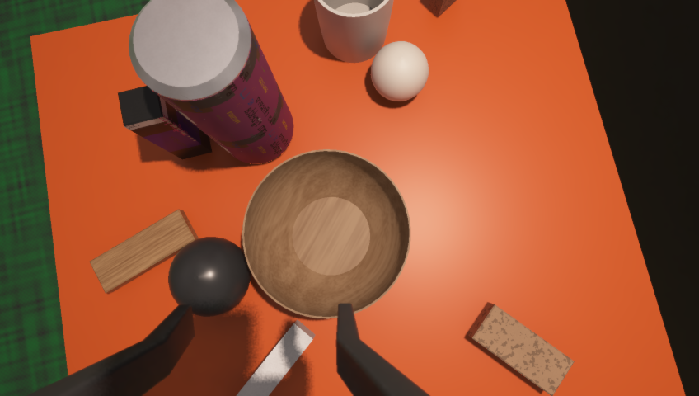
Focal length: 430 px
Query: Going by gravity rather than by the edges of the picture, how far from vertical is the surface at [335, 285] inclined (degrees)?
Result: 43
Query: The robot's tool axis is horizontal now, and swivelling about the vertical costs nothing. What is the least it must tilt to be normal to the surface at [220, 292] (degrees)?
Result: 51
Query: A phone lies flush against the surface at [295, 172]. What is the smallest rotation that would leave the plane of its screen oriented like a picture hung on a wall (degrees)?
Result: 19
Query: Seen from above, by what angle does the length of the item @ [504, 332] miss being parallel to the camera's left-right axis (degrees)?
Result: 36
